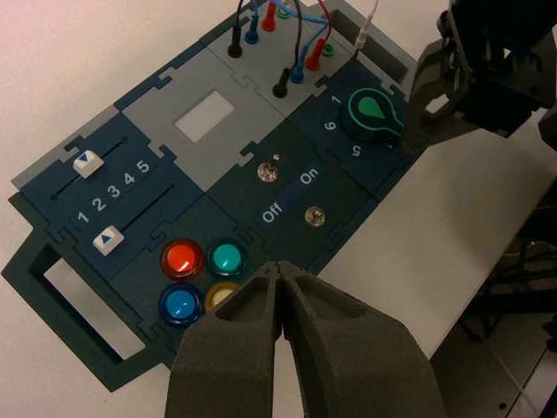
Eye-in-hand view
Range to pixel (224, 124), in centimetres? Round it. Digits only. 32
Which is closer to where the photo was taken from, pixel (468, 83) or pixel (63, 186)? pixel (468, 83)
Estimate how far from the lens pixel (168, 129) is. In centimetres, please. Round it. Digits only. 31
